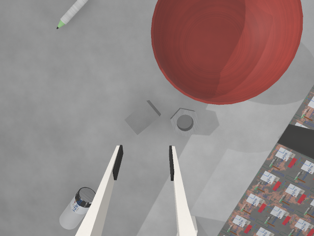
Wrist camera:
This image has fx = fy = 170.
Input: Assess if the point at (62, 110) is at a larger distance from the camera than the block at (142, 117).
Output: Yes
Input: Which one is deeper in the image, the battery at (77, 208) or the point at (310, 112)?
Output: It would be the point at (310, 112).
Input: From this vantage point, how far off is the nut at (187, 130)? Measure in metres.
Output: Approximately 0.259 metres.
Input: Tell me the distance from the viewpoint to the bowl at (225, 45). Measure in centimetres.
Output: Close to 25.1 centimetres.
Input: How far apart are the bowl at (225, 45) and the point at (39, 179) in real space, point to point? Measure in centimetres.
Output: About 38.3 centimetres.
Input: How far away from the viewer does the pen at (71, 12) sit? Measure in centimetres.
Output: Close to 26.0 centimetres.
